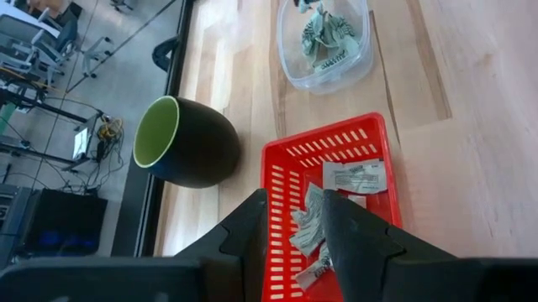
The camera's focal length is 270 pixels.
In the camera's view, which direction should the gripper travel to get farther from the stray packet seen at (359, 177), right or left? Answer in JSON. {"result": "left"}
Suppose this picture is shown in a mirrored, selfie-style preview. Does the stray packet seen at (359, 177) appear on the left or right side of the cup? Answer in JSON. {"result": "left"}
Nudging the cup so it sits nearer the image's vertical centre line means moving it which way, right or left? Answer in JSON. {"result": "right"}
